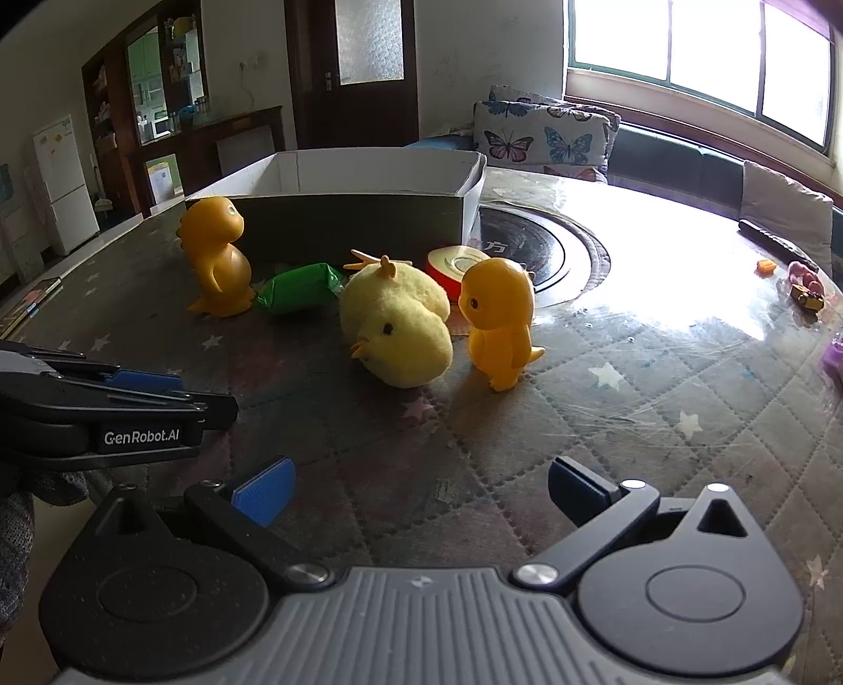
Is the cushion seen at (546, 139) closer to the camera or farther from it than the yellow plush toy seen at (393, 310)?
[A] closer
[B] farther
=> B
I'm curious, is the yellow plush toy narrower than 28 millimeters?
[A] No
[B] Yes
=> A
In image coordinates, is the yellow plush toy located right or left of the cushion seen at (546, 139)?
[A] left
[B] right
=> A
